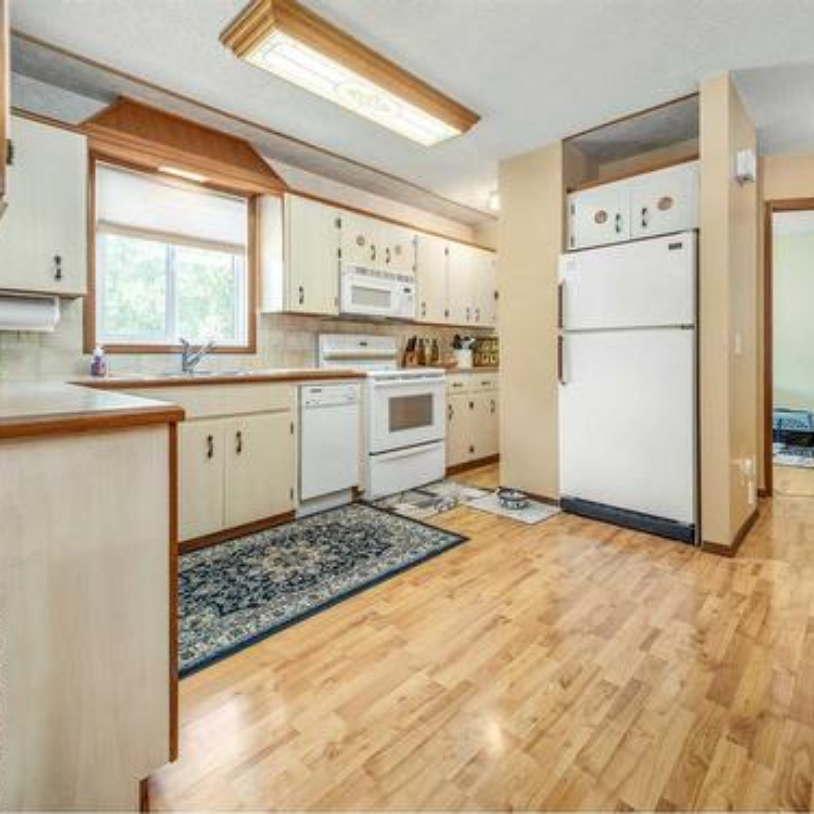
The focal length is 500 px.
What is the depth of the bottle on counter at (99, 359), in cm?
271.3
